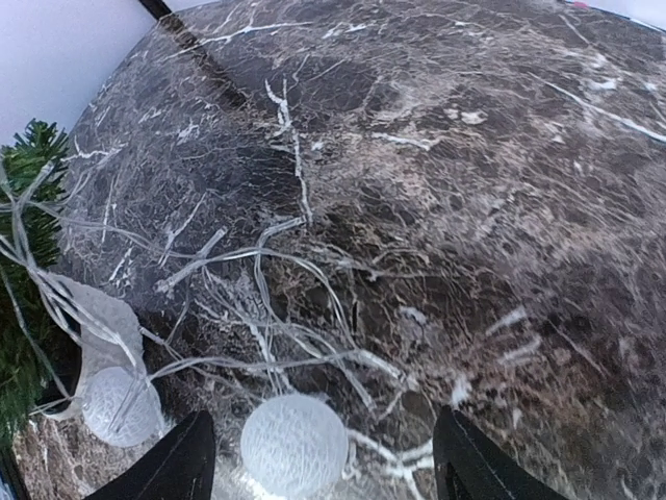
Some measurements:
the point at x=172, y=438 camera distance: 7.5cm
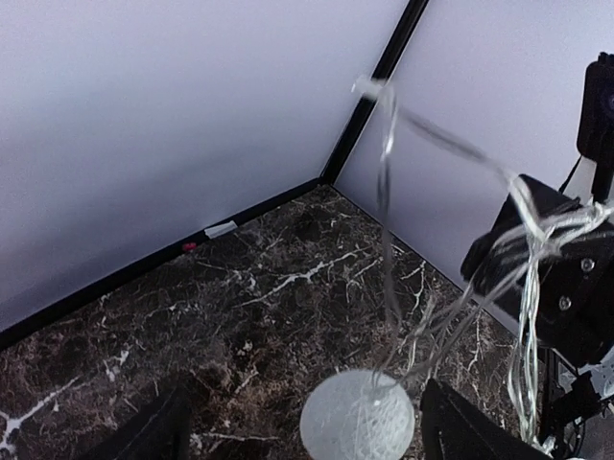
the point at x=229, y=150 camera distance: 47.4cm
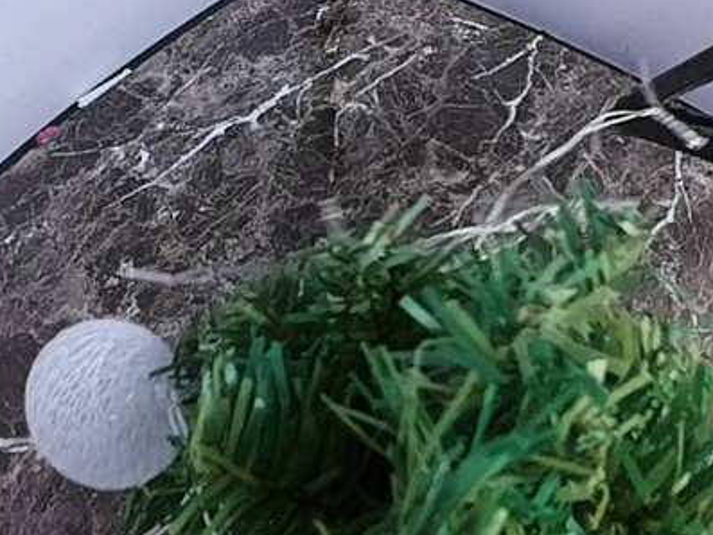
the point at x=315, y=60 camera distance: 55.6cm
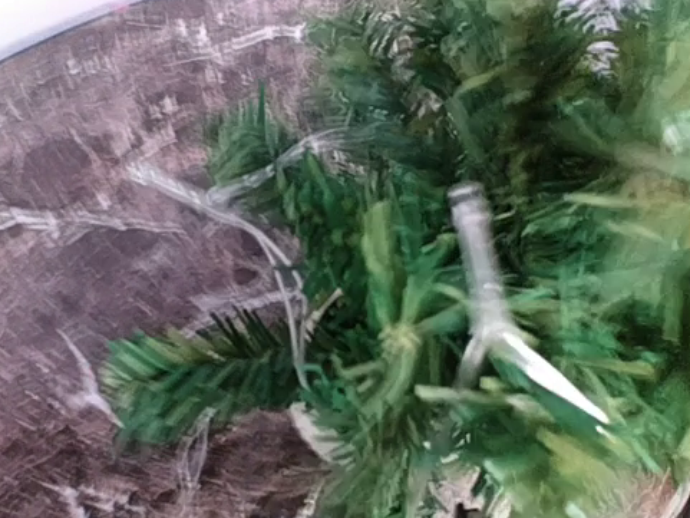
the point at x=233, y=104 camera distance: 40.0cm
